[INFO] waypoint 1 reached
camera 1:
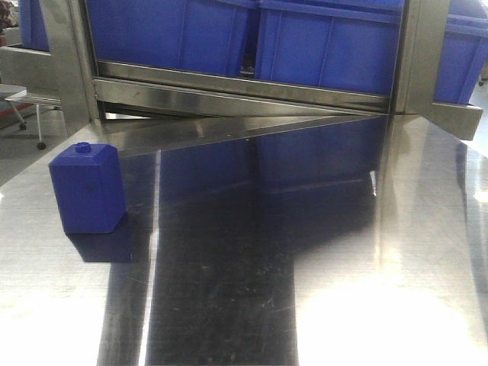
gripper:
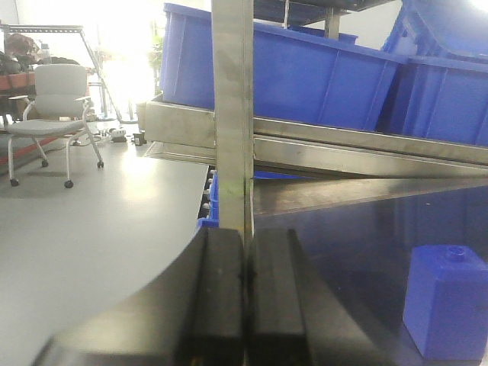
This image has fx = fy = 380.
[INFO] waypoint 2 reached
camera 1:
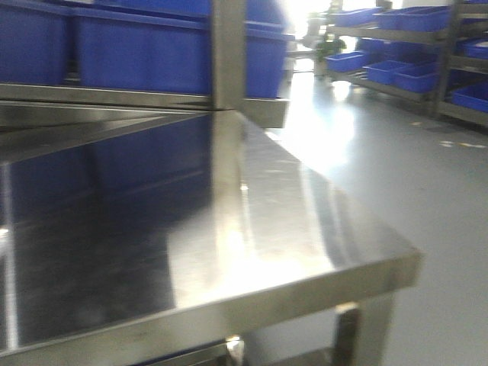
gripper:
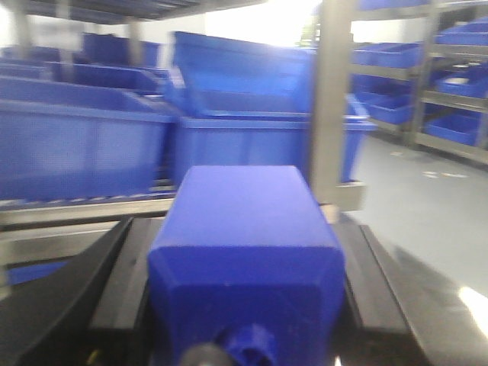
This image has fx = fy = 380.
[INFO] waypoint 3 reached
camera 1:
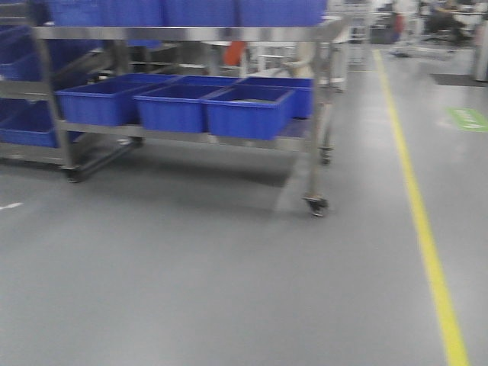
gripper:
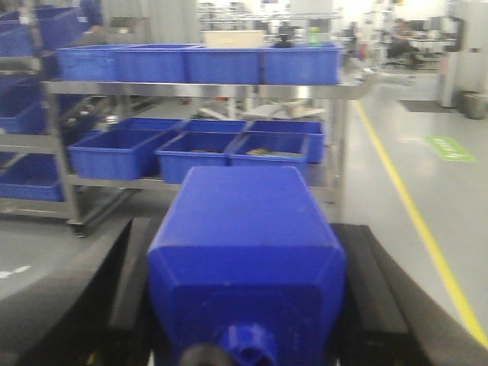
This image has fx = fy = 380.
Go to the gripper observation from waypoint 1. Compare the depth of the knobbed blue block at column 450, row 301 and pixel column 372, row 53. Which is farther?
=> Pixel column 372, row 53
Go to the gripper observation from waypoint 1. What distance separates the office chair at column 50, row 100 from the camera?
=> About 259.2cm
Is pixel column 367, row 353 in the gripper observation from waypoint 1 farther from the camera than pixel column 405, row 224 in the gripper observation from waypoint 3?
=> No
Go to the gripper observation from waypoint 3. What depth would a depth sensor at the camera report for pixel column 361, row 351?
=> About 7.5cm
